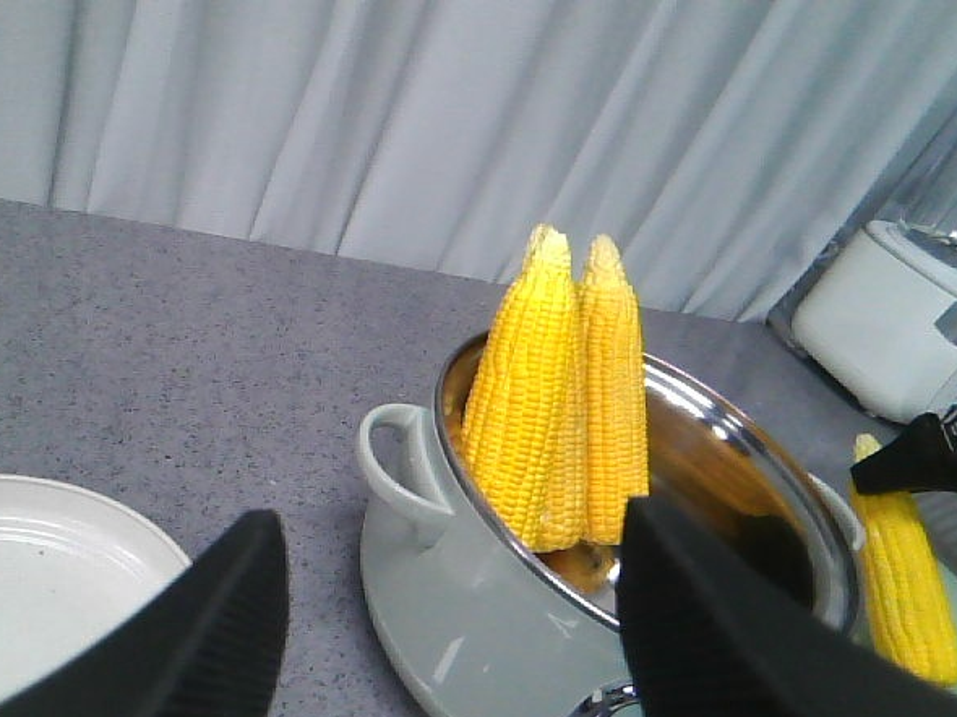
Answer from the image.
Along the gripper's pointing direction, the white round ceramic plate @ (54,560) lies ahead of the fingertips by 22.3cm.
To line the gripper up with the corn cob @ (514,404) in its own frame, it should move 3.5cm right and 9.7cm down.
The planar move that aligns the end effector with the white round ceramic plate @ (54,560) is 18.5cm left and 15.9cm down.
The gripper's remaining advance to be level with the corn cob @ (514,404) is 25.9cm.
